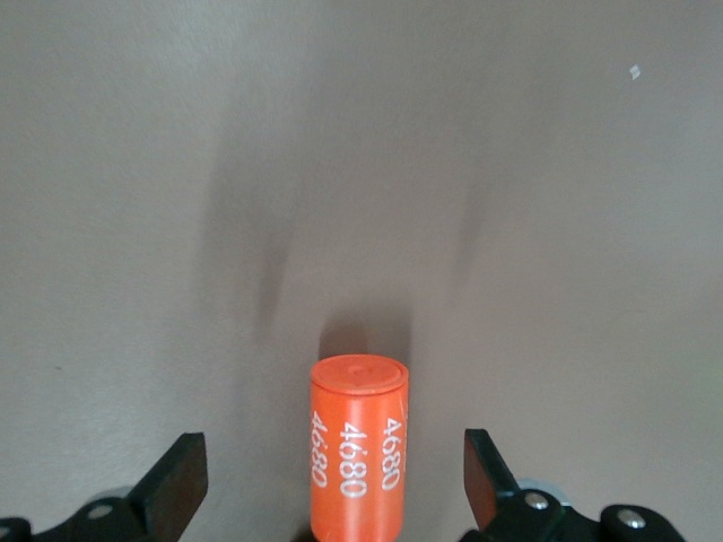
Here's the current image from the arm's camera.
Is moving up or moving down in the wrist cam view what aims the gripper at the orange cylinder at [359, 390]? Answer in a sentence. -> It has to go up to point at the orange cylinder.
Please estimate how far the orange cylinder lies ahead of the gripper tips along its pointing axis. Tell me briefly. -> 0.026 m more.
